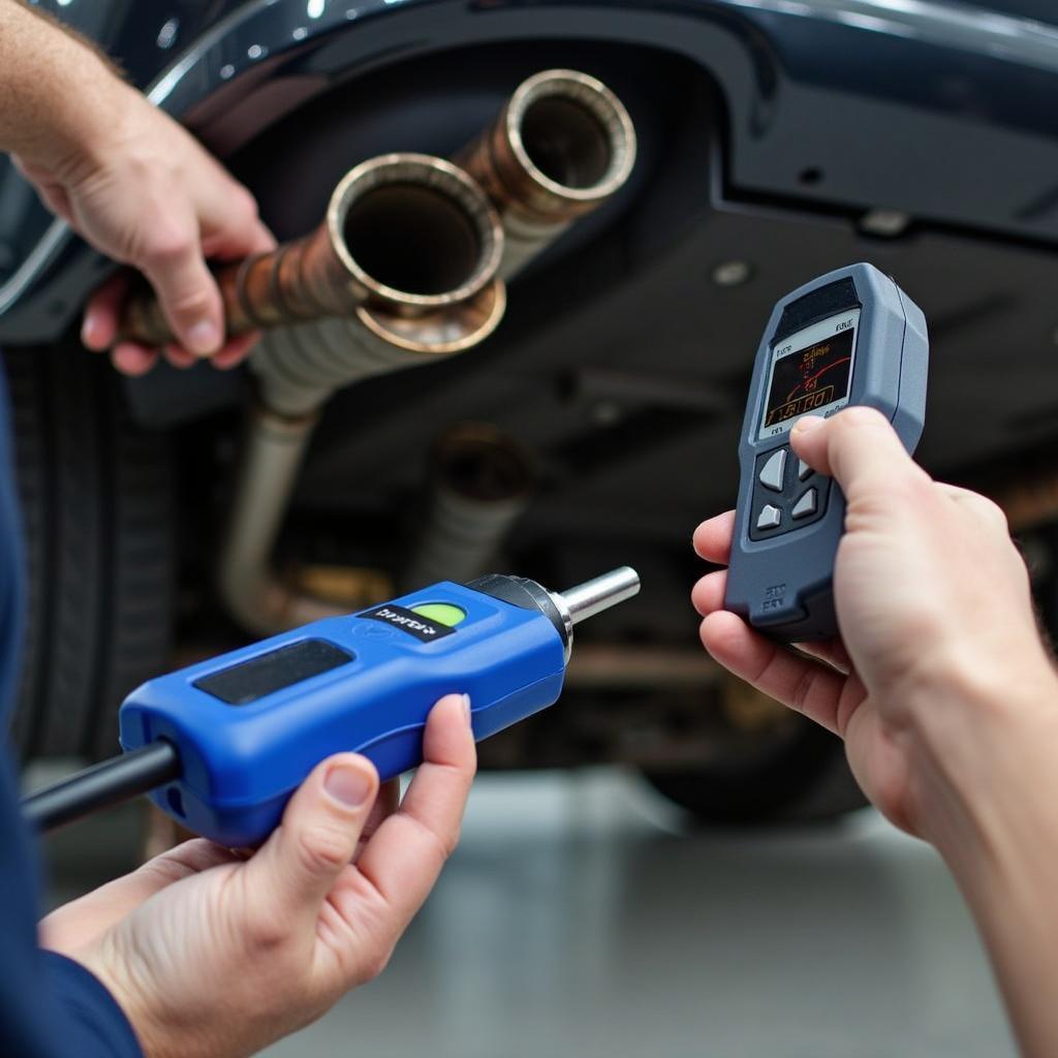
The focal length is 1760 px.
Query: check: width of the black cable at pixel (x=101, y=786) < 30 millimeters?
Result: Yes.
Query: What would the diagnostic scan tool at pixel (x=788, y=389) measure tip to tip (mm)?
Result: 163 millimeters.
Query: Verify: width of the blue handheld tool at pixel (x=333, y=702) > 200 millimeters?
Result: No.
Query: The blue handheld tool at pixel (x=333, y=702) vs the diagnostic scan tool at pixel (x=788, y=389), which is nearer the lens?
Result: The blue handheld tool.
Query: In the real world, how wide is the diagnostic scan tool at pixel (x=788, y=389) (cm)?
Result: 7.1 centimeters.
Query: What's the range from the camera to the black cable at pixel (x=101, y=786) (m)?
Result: 0.638 meters.
